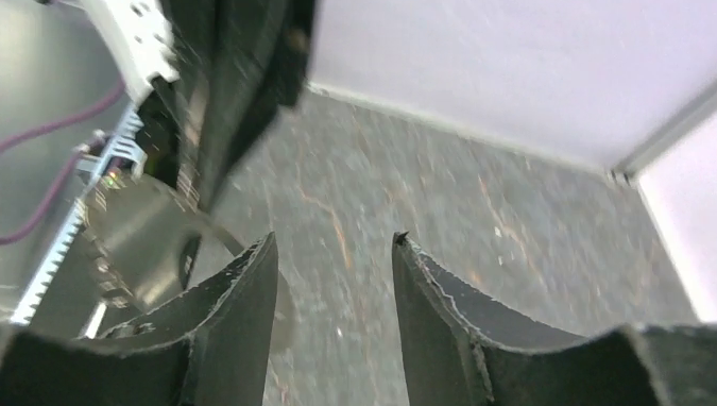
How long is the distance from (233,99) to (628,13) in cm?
68.1

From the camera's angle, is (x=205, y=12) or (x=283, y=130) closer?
(x=205, y=12)

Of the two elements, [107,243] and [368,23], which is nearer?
[107,243]

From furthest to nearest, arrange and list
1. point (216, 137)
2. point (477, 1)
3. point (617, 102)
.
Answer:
point (617, 102) → point (477, 1) → point (216, 137)

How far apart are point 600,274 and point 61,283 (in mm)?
669

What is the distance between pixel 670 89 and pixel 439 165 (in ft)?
1.362

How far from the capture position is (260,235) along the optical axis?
20.19 inches

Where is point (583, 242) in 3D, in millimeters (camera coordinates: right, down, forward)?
(334, 59, 697)

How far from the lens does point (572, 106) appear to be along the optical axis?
0.799m

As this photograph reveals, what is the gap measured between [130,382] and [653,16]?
0.815m

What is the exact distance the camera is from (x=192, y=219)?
0.213 metres

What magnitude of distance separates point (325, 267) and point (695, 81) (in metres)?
0.673

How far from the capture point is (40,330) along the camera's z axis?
379mm

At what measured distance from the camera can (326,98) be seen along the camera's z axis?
692 millimetres

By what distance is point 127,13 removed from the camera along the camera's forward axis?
0.385 metres

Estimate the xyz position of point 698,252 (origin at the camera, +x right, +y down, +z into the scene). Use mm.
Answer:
(531, 77, 737)

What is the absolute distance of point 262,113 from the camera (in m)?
0.240

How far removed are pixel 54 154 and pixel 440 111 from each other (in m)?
0.596

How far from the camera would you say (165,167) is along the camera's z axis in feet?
1.430

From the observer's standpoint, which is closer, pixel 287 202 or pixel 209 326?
pixel 209 326

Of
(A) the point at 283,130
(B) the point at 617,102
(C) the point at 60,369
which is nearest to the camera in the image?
(C) the point at 60,369

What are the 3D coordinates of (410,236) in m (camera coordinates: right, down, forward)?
(0.065, 0.042, 0.586)

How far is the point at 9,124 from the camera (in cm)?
47.9
